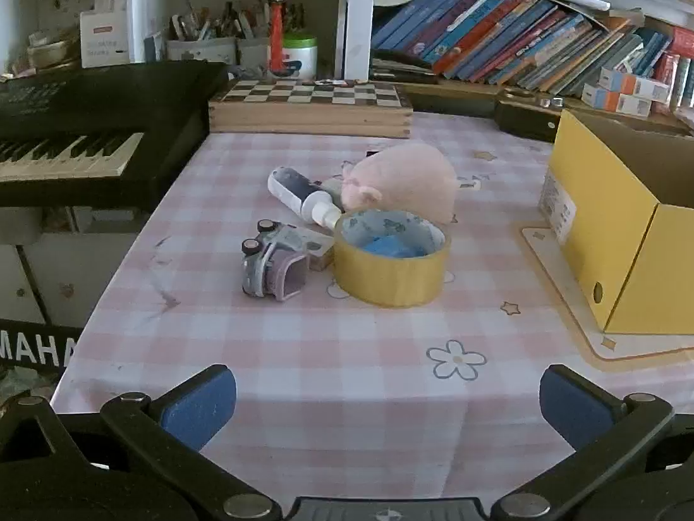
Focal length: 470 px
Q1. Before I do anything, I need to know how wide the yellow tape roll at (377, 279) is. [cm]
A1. Maybe 9 cm.

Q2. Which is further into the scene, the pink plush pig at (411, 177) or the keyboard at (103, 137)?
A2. Looks like the keyboard.

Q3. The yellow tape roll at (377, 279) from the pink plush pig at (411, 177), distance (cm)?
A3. It's about 12 cm.

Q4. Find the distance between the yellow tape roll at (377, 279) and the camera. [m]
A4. That's 0.35 m.

